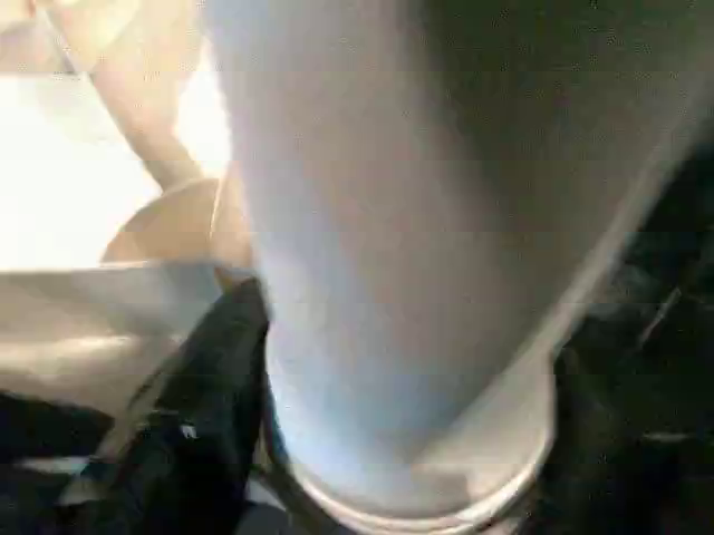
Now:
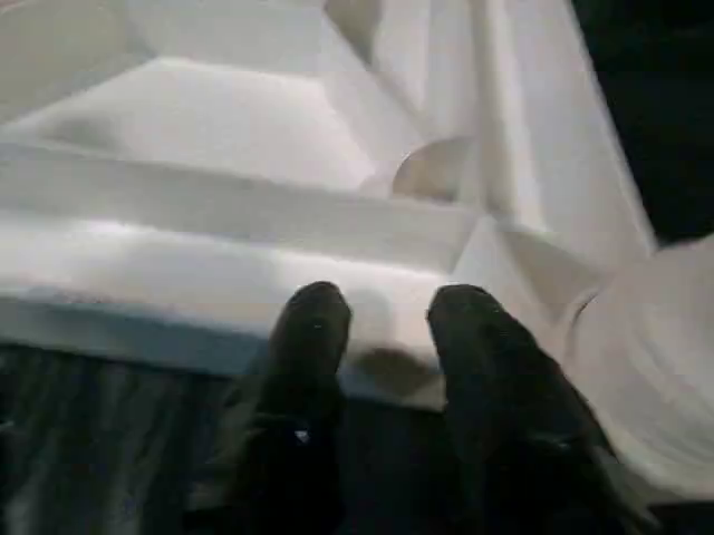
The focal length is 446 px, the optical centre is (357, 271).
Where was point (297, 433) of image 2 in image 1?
on the gripper
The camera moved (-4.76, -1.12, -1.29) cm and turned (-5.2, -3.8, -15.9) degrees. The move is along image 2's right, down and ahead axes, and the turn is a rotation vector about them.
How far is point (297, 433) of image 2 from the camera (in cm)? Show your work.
Match in image 1: it moves with the camera, so can't triangulate
Depth ≈ 6.8 cm
